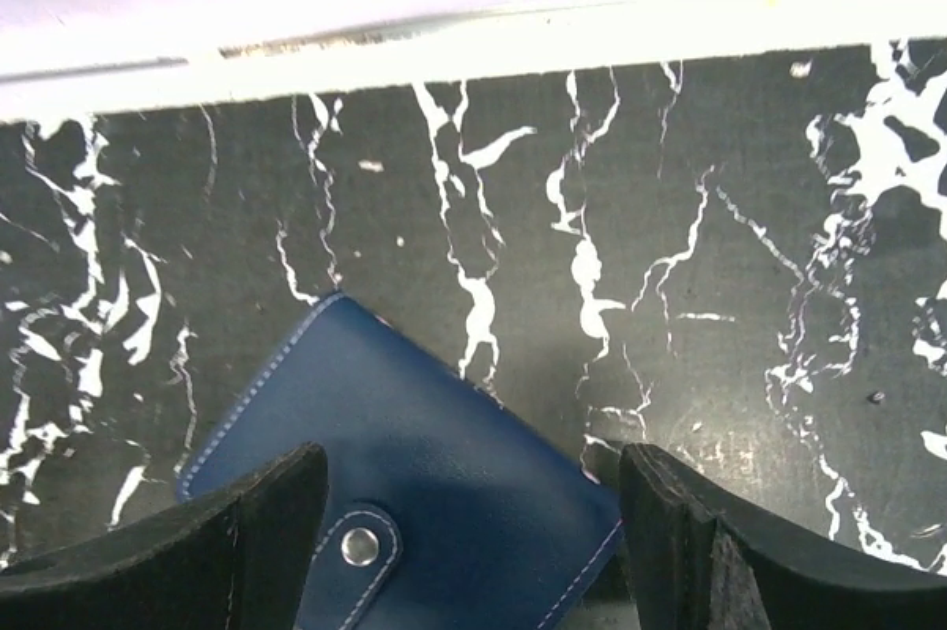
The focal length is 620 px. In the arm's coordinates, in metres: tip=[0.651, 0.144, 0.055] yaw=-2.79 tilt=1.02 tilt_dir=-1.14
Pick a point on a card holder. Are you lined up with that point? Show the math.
Card holder: pixel (464, 536)
Spot straight below the gripper: (480, 455)
Gap right in the image ≈ -0.004 m
Gap up in the image ≈ -0.021 m
Image right, in the arm's axes = (cos(yaw), sin(yaw)) = (cos(-2.79), sin(-2.79)) = (-0.939, -0.344)
Image up, in the arm's axes = (-sin(yaw), cos(yaw)) = (0.344, -0.939)
Move = gap right × image right + gap up × image up = -0.004 × (-0.939, -0.344) + (-0.021) × (0.344, -0.939) = (-0.003, 0.021) m
New position = tip + move = (0.651, 0.144) + (-0.003, 0.021) = (0.648, 0.165) m
Distance to move = √((-0.003)² + 0.021²) = 0.021 m
Lined up (within 0.02 m)? 0.021 ≥ 0.02, so no
